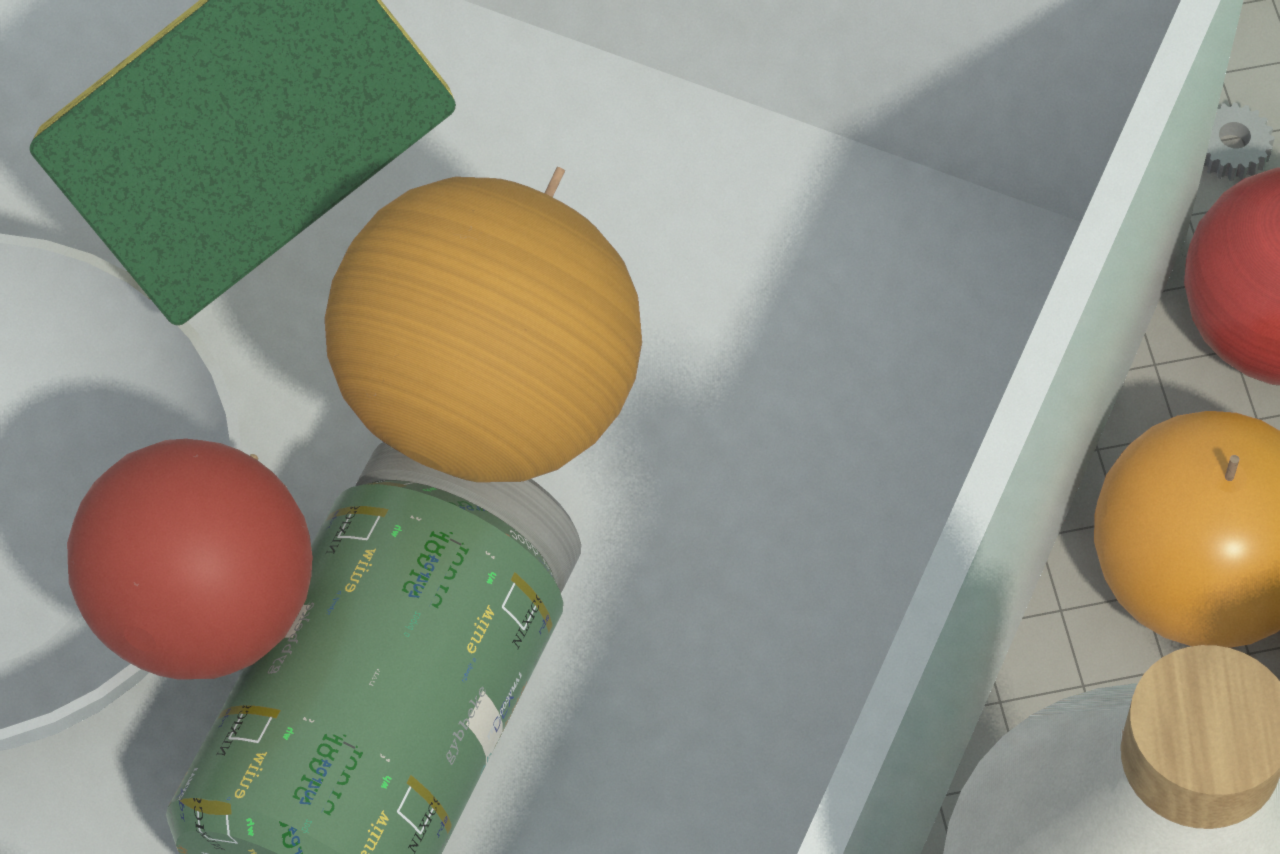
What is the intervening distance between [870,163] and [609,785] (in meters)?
0.22

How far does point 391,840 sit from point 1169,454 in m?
0.24

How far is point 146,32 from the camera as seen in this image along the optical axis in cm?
110.1

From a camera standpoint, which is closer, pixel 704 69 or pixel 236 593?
pixel 236 593

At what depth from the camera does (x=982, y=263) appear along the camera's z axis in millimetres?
1058

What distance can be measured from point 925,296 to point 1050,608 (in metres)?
0.11

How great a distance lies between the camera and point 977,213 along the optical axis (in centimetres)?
106.6

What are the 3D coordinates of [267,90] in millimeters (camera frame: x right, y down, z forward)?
(-100, -91, 953)

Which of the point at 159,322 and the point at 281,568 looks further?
the point at 159,322

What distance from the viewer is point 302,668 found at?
3.001ft

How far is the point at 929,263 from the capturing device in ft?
3.47

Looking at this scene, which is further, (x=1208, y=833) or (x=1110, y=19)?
(x=1110, y=19)

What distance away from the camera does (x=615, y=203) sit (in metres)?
1.07

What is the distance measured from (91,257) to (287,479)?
8.6cm

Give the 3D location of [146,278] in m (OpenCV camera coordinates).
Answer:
(-0.134, -0.040, 0.960)

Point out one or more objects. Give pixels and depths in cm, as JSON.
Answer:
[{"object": "sponge", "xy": [237, 136], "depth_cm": 95.5}]

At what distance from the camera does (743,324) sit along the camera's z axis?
1.05m

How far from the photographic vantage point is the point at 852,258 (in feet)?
3.47
